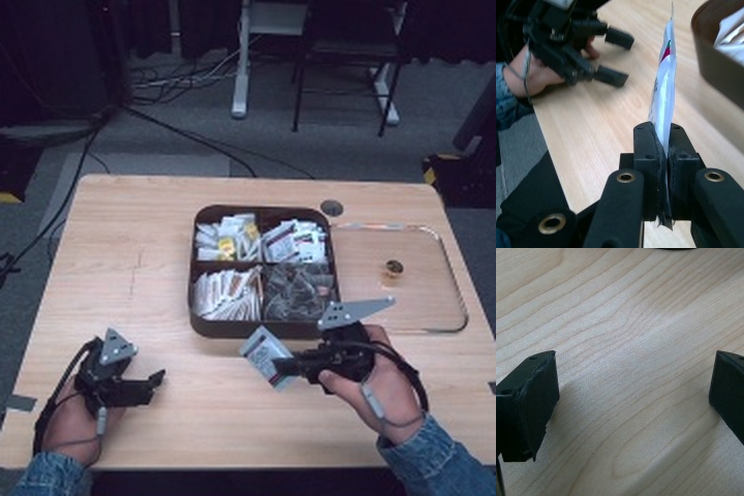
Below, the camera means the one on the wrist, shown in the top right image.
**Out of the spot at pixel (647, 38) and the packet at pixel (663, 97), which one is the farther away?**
The spot at pixel (647, 38) is more distant.

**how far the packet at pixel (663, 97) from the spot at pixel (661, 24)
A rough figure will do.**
That's roughly 29 cm.

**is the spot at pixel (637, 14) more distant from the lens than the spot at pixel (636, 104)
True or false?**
True

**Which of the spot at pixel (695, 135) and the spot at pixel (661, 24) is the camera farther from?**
The spot at pixel (661, 24) is farther.

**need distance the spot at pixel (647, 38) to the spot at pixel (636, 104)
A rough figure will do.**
Best guess: 12 cm.

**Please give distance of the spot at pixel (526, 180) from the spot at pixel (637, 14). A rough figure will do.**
About 34 cm.

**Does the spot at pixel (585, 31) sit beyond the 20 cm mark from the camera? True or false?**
True

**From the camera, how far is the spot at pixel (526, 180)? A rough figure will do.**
Somewhere near 39 cm.

